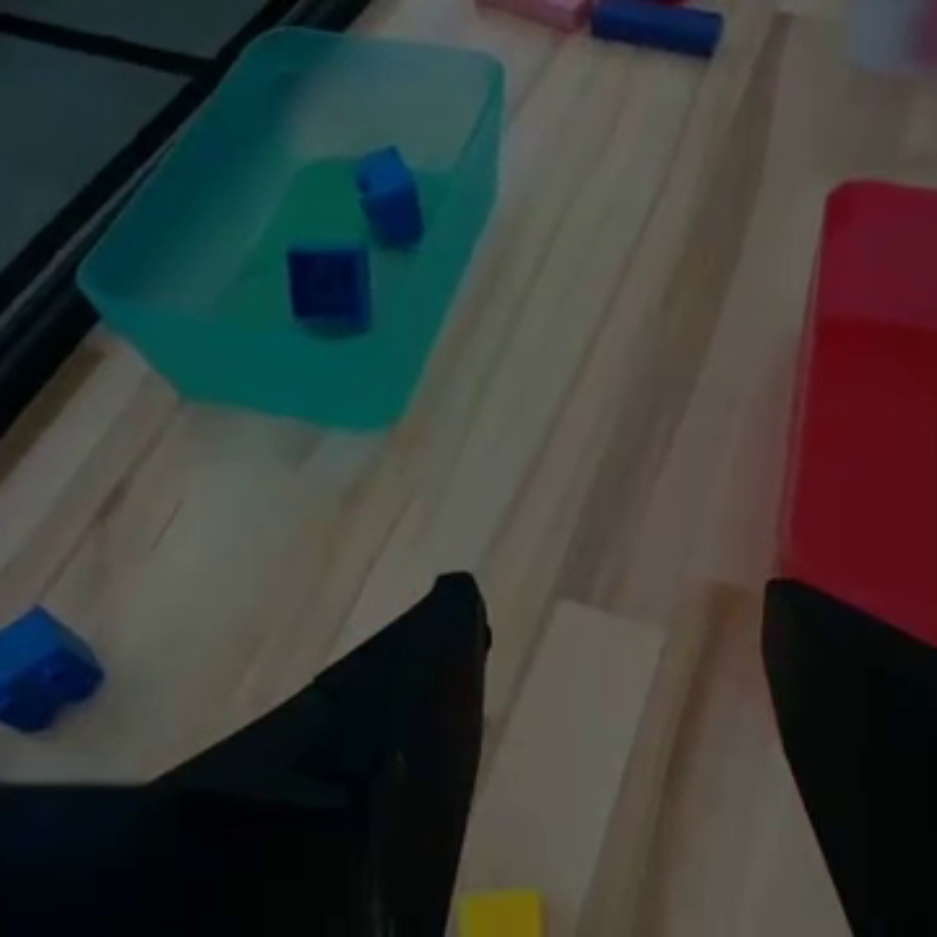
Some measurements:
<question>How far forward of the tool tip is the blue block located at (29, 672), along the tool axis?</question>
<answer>5.5 in</answer>
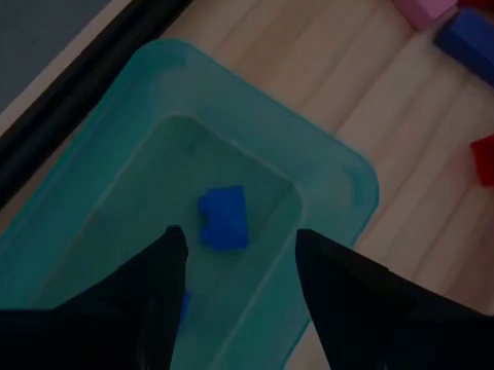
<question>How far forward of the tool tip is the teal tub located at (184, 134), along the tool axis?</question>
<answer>4.3 in</answer>
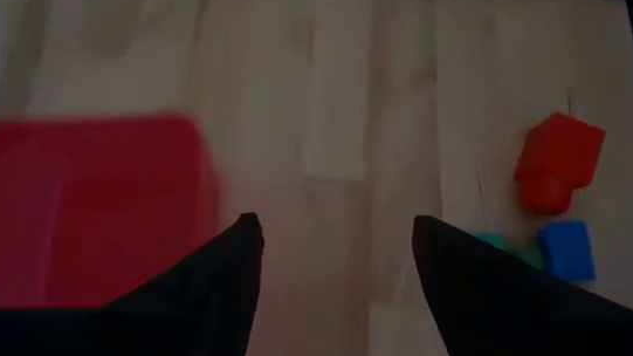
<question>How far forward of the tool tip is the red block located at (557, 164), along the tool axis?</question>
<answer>4.4 in</answer>
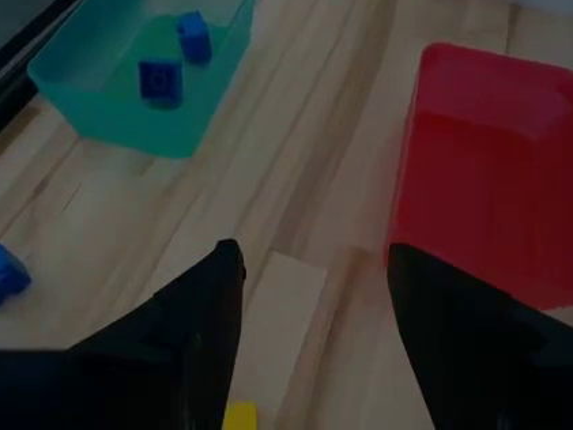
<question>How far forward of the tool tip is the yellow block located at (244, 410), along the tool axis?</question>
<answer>3.8 in</answer>
